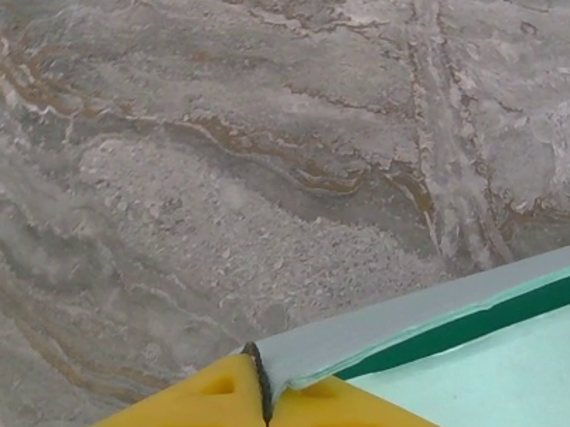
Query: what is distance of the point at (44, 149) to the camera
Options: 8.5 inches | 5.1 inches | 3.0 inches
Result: 8.5 inches
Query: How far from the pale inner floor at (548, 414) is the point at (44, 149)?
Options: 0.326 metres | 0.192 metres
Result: 0.192 metres
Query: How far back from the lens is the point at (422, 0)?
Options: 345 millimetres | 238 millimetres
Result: 345 millimetres
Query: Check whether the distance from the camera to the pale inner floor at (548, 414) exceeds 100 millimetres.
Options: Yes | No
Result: Yes
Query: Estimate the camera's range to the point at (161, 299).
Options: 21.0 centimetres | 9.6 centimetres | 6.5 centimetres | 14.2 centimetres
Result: 21.0 centimetres
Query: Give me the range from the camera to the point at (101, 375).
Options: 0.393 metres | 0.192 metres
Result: 0.192 metres
